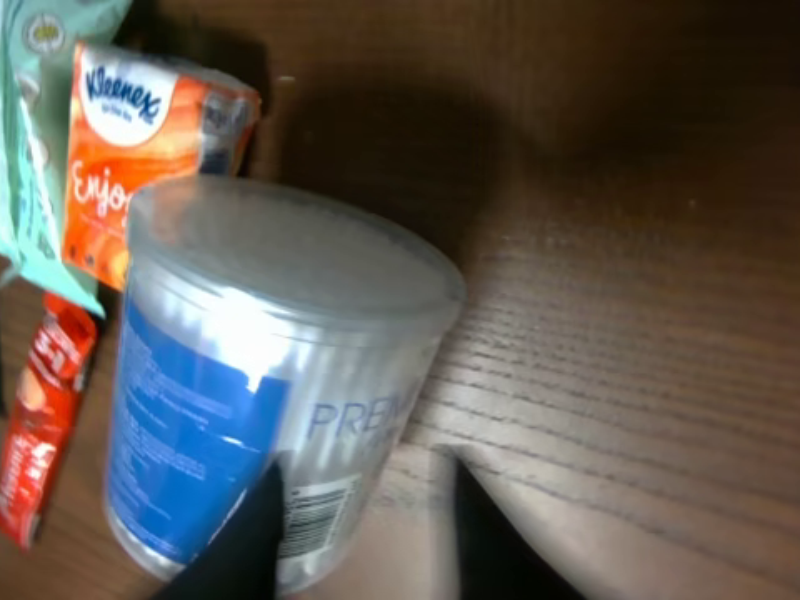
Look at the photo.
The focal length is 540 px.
The straight-line distance between the gripper tips and the orange printed packet at <52, 375> is 18.2 cm.
